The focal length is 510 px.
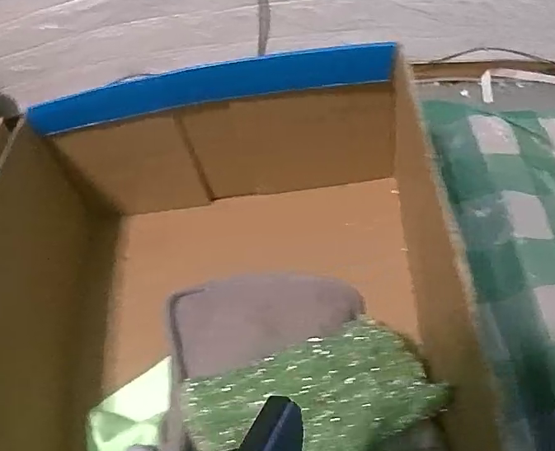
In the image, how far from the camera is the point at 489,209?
0.961ft

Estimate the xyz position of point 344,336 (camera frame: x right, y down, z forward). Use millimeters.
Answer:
(31, 52, 233)

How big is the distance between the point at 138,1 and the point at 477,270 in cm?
78.6

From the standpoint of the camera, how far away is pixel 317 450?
7.35 inches

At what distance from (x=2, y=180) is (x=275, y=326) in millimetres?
176

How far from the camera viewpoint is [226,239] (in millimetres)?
335

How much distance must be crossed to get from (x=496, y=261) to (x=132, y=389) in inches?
9.04

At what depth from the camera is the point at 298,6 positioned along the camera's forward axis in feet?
2.706

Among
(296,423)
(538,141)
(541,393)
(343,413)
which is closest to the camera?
(296,423)

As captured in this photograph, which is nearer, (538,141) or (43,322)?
(43,322)

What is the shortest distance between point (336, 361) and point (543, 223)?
16.8 centimetres

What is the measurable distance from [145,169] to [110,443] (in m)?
0.169

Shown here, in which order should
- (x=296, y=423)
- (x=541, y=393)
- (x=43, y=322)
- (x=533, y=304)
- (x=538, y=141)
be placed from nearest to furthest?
(x=296, y=423) < (x=541, y=393) < (x=533, y=304) < (x=43, y=322) < (x=538, y=141)

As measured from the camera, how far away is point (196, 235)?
342 mm

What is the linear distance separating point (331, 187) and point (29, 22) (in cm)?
81.8

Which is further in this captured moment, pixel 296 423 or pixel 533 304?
pixel 533 304

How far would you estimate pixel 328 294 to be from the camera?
281 mm

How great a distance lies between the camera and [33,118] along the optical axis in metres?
0.285

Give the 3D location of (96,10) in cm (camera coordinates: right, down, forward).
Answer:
(-35.3, -38.6, 83.0)

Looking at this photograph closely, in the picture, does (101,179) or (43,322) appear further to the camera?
(101,179)

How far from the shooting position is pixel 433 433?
202 mm

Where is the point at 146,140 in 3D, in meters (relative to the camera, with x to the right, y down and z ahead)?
(-0.083, -0.052, 0.305)

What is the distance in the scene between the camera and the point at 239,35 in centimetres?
88.2
